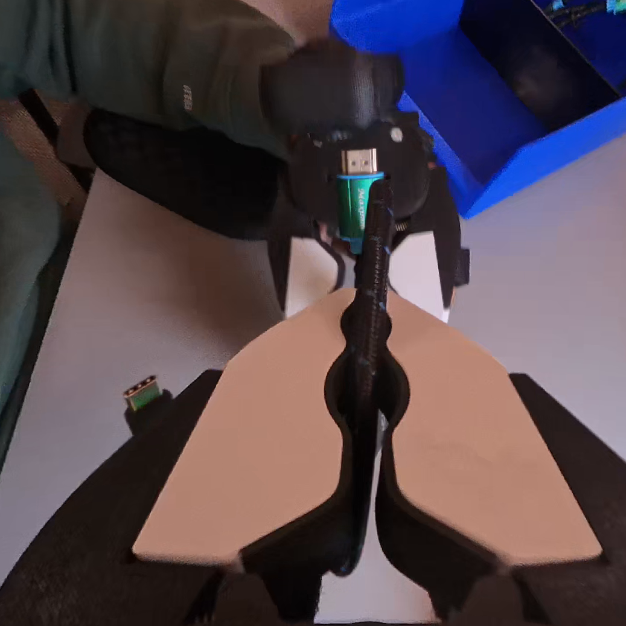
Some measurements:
the small plug at column 143, row 398 or the blue bin at column 416, row 47 farther away:
blue bin
pixel column 136, row 582-pixel column 338, row 259 closer to camera:
pixel column 136, row 582
nearest to cam (pixel column 263, row 486|pixel column 518, row 91):
pixel column 263, row 486
Euclidean the small plug at column 143, row 398–the blue bin at column 416, row 47 (cm):
40.3
range pixel column 326, row 456 to pixel column 9, row 566 (cm):
32.1
pixel column 214, row 235 depth estimate (cm):
39.5
distance from camera to pixel column 326, row 456 (cm):
7.7
pixel column 9, row 566 z distance from camera (cm):
31.1
